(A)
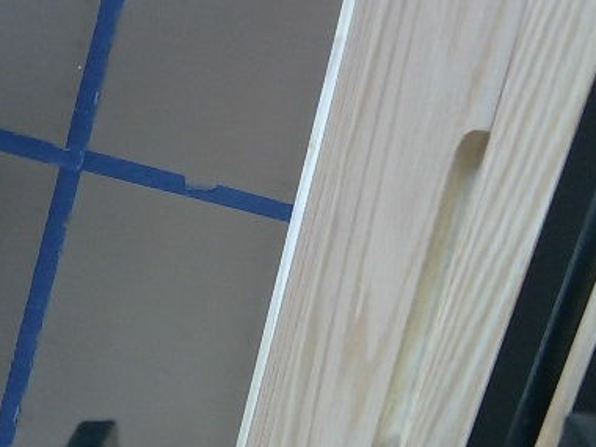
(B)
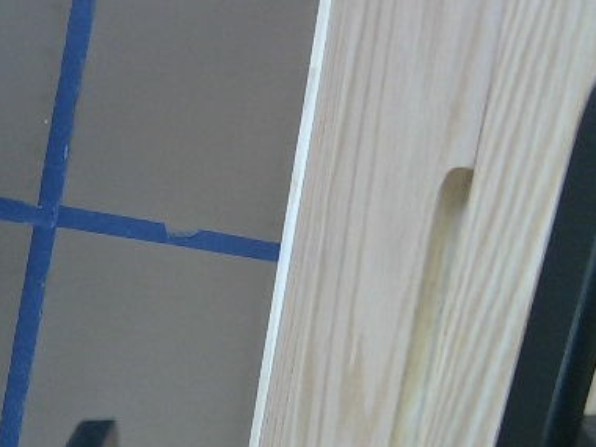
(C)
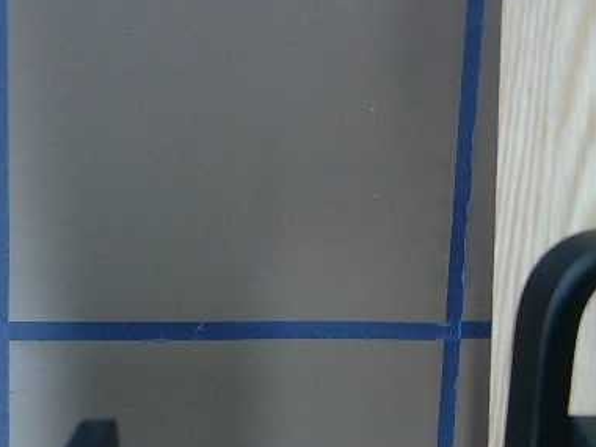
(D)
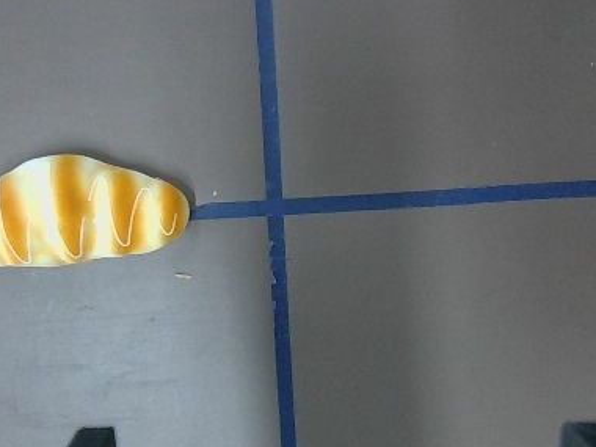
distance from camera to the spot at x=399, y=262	44 centimetres
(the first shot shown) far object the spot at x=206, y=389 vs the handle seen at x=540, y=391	the spot at x=206, y=389
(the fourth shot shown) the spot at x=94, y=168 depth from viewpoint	40 centimetres
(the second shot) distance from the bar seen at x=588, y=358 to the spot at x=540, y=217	7 centimetres
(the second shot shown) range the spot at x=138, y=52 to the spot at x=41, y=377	16 centimetres
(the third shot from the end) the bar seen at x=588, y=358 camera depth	12 centimetres
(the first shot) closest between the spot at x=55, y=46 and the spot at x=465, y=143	the spot at x=465, y=143
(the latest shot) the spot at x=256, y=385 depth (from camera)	45 centimetres
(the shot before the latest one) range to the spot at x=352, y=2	38 centimetres
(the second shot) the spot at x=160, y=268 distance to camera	35 centimetres
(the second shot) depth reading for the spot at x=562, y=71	18 centimetres
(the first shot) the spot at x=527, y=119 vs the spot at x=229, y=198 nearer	the spot at x=527, y=119
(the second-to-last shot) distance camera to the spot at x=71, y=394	37 centimetres
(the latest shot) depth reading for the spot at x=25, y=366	44 centimetres
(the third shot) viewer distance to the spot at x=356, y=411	40 centimetres
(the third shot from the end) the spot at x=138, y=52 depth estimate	33 centimetres
